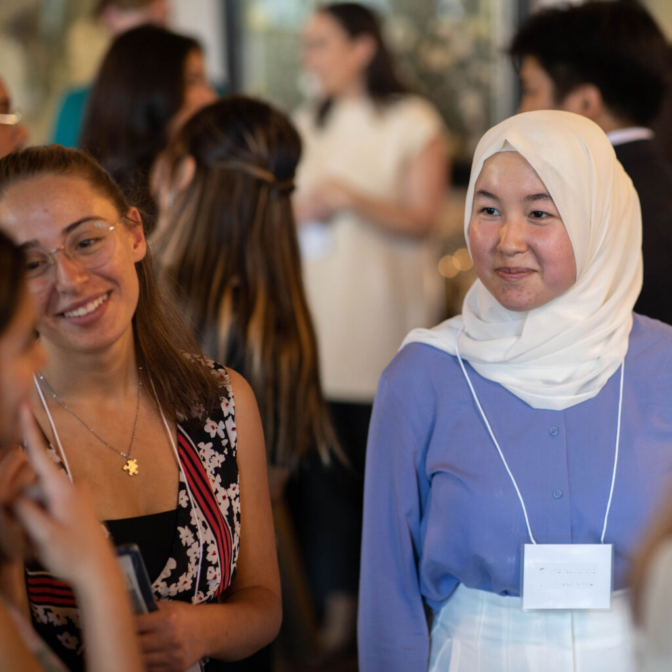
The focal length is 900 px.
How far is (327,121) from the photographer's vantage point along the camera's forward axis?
3971 millimetres

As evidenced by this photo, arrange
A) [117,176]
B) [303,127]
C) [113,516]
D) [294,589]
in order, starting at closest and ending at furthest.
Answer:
[113,516] < [117,176] < [294,589] < [303,127]

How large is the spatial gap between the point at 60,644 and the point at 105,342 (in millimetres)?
510

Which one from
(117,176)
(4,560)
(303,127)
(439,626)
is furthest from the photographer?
(303,127)

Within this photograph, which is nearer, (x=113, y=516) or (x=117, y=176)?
(x=113, y=516)

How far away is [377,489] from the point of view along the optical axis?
1.81 meters

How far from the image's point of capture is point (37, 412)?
5.28ft

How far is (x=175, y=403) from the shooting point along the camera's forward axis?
1.71 metres

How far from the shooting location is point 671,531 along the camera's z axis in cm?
102

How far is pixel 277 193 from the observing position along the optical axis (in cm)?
246

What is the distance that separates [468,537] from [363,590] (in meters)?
0.25

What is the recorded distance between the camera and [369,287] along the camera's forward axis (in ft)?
12.4

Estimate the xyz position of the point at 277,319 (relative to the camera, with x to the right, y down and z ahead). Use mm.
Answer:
(-156, -45, 2412)

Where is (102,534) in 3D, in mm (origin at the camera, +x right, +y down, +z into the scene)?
(-323, 274, 1242)

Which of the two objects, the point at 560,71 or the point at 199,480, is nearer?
the point at 199,480

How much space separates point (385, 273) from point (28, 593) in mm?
2502

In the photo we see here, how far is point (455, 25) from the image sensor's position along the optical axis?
466cm

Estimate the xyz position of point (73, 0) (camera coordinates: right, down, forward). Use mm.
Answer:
(-1356, -1728, 4645)

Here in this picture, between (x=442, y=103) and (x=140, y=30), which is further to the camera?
(x=442, y=103)

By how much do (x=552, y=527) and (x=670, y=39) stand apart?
9.60ft

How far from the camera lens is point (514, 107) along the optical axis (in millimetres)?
4723

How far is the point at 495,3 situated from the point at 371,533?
353 cm

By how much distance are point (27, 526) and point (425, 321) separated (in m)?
2.91
